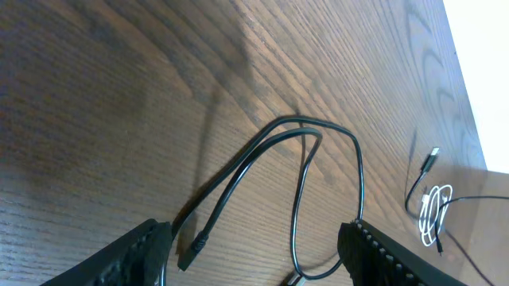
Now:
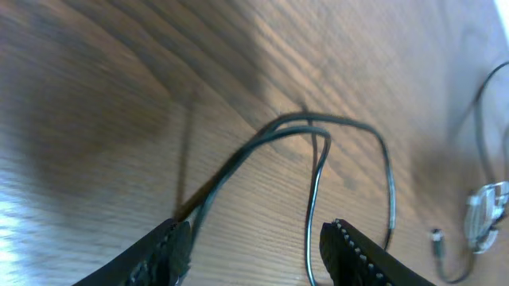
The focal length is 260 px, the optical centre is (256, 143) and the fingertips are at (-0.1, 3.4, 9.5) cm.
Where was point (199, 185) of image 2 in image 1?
[211, 174]
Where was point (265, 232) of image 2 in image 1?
[260, 217]
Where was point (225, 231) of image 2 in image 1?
[228, 215]
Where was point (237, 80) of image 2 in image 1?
[246, 85]
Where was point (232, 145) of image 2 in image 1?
[239, 140]
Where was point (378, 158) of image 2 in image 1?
[353, 158]
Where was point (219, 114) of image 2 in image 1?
[230, 112]
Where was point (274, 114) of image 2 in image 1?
[273, 115]
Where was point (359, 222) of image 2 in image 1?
[335, 213]
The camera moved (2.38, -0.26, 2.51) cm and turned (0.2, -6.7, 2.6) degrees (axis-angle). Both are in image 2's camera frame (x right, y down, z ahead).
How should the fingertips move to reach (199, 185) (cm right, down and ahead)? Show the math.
Match in image 1: (211, 174)
Lens distortion: small
Without the rotation = (211, 174) rotated by (-0.2, 6.7, -2.6) degrees = (243, 176)
Shift in x = 243 − 199 = 44 px
Pixels from centre = 243 − 256 = -13 px
Depth = (focal length × move right − pixels from centre × move ahead) / shift = (260 × 2.38 − (-13) × 2.51) / 44 = (618.8 − (-32.63)) / 44 = 651.43 / 44 = 14.8 cm
Right of the camera = (x − centre x) × depth / focal length = (199 − 256) × 14.8 / 260 = -3.2 cm
Down from the camera = (y − centre y) × depth / focal length = (185 − 143) × 14.8 / 260 = 2.4 cm
Offset = (right, down, depth) − fingertips = (-3.2, 2.4, 14.8) − (-0.1, 3.4, 9.5) = (-3.1, -1.0, 5.3) cm
Is that point where the fingertips would close? no
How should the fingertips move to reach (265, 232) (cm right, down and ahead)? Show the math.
Match in image 1: (260, 217)
Lens distortion: small
Without the rotation = (260, 217) rotated by (-0.2, 6.7, -2.6) degrees = (294, 218)
Shift in x = 294 − 265 = 29 px
Pixels from centre = 294 − 256 = 38 px
Depth = (focal length × move right − pixels from centre × move ahead) / shift = (260 × 2.38 − 38 × 2.51) / 29 = (618.8 − 95.38) / 29 = 523.42 / 29 = 18.0 cm
Right of the camera = (x − centre x) × depth / focal length = (265 − 256) × 18.0 / 260 = 0.6 cm
Down from the camera = (y − centre y) × depth / focal length = (232 − 143) × 18.0 / 260 = 6.2 cm
Offset = (right, down, depth) − fingertips = (0.6, 6.2, 18.0) − (-0.1, 3.4, 9.5) = (0.7, 2.8, 8.5) cm
Is that point where the fingertips would close? no
